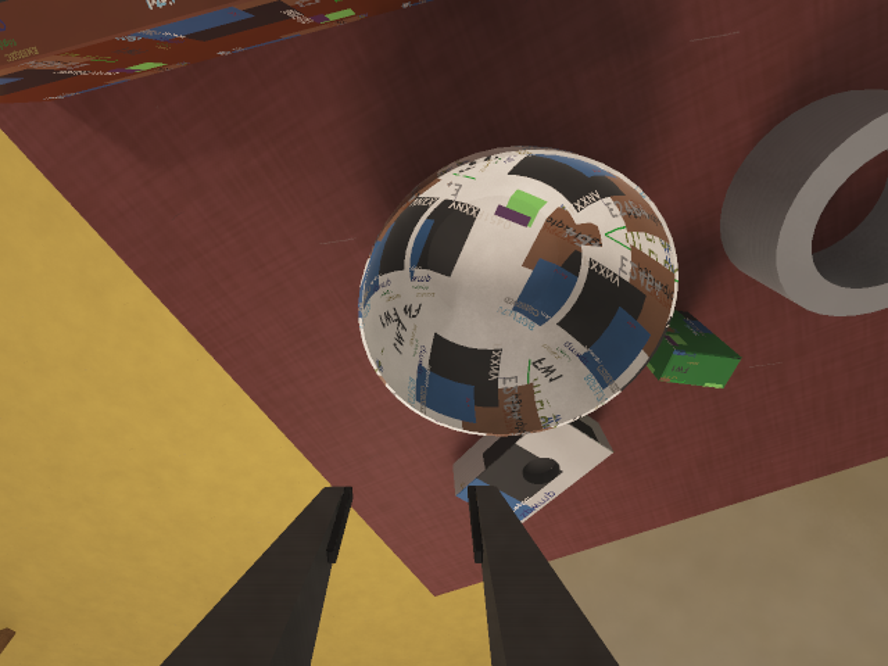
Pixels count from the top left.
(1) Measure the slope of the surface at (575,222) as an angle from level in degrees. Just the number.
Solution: 49
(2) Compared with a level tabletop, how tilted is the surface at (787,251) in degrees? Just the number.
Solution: 0
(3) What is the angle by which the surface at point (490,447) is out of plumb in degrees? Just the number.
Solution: 0
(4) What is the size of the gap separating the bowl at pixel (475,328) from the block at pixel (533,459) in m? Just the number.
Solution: 0.040
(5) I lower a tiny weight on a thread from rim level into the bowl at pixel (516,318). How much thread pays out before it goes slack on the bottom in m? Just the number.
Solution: 0.074
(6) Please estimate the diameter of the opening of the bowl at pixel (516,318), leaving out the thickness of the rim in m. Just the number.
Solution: 0.144
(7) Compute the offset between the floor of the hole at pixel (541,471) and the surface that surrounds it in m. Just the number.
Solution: 0.010
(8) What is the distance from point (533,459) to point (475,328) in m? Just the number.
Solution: 0.120
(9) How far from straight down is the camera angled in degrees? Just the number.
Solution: 30
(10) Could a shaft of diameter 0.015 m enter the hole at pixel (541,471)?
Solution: yes
